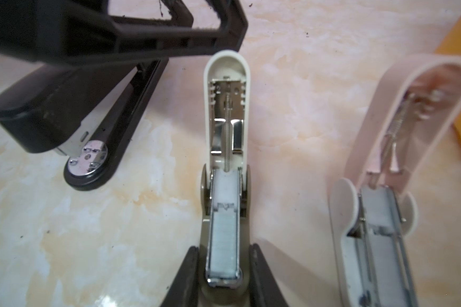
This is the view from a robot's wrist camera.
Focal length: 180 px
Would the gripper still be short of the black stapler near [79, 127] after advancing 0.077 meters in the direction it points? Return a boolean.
False

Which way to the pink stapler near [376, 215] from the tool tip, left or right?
Right

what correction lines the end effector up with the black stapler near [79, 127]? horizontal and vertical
0.088 meters to the left; 0.052 meters up

